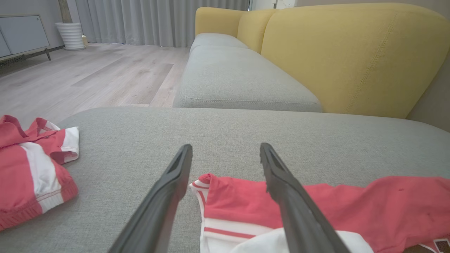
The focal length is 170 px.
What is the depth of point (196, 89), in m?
0.61
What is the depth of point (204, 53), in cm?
106.5
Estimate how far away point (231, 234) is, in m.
0.16
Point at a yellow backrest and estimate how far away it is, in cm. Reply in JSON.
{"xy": [361, 51], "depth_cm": 54.0}
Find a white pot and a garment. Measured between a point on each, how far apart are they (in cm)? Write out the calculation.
White pot: at (69, 30), depth ~ 240.7 cm
Garment: at (38, 186), depth ~ 16.6 cm
Difference in the image plane ~ 264.1 cm
Depth difference = 240.7 - 16.6 = 224.1 cm
Straight-line distance = sqrt(difference in the image plane**2 + depth difference**2) = sqrt(264.1**2 + 224.1**2) = 346.4 cm
